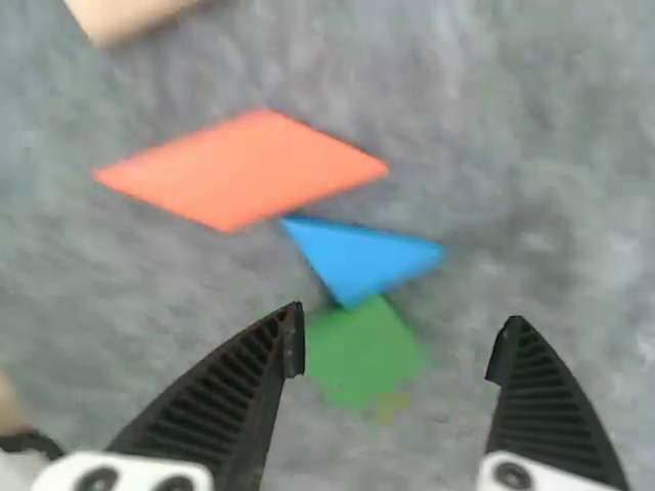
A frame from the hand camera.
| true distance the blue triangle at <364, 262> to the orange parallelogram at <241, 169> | 4.7 cm |
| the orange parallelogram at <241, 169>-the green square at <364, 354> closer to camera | the orange parallelogram |
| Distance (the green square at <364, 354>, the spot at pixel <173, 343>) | 6.3 cm |
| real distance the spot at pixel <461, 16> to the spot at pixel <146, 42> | 8.3 cm |
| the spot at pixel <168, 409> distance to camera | 8.8 cm |
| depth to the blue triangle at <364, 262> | 14.4 cm |
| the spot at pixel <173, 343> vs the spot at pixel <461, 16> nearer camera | the spot at pixel <461, 16> |
